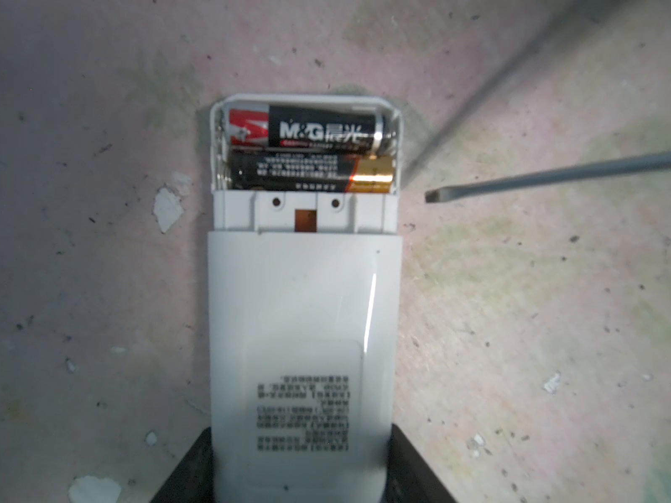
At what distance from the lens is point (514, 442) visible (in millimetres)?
101

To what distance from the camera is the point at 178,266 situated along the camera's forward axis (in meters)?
0.086

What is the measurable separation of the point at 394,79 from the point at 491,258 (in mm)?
61

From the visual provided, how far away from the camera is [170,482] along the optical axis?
0.062 meters

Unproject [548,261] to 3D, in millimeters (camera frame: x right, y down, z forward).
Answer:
(67, 4, 101)

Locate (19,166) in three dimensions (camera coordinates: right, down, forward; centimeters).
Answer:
(-10.0, -2.6, 7.9)

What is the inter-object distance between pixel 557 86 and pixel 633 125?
26 mm

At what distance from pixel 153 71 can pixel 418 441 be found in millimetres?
141

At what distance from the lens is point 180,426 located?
0.087m

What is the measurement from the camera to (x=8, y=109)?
78 millimetres

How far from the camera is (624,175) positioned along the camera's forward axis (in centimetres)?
10.3

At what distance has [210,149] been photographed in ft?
0.283

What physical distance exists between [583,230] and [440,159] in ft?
0.165

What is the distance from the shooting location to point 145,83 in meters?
0.083

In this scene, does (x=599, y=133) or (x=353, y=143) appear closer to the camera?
(x=353, y=143)
